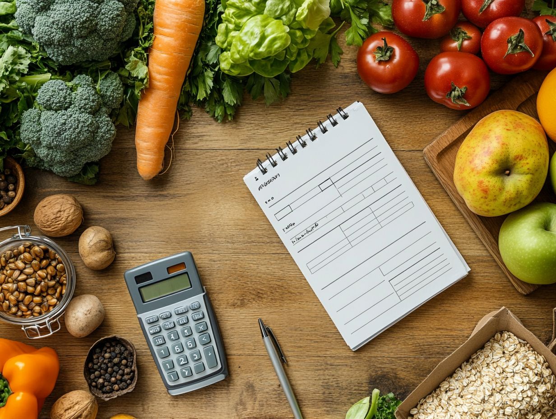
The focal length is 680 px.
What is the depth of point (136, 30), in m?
0.683
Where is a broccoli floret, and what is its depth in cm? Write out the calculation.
Position in the image: (71, 123)
Edge pixels: (34, 165), (115, 74)
Span in pixels = sqrt((115 - 34)^2 + (165 - 74)^2) = 122 px
Physical span: about 12.0 cm
Depth = focal length * physical span / span in pixels = 680 * 12.0 / 122 = 66.9 cm
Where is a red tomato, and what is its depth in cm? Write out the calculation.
Position in the image: (457, 80)
Edge pixels: (424, 73), (490, 86)
Span in pixels = sqrt((490 - 424)^2 + (86 - 73)^2) = 67 px
Physical span: about 6.5 cm
Depth = focal length * physical span / span in pixels = 680 * 6.5 / 67 = 66.0 cm
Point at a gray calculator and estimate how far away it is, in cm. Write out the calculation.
Position in the image: (178, 323)
Edge pixels: (155, 260), (201, 387)
Span in pixels = sqrt((201 - 155)^2 + (387 - 260)^2) = 135 px
Physical span: about 13.8 cm
Depth = focal length * physical span / span in pixels = 680 * 13.8 / 135 = 69.5 cm
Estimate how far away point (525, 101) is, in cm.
69.3
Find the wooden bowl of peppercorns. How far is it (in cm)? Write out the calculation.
Position in the image: (111, 368)
Edge pixels: (105, 400), (116, 336)
Span in pixels = sqrt((116 - 105)^2 + (400 - 336)^2) = 65 px
Physical span: about 6.7 cm
Depth = focal length * physical span / span in pixels = 680 * 6.7 / 65 = 70.1 cm
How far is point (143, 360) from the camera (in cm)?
71.8
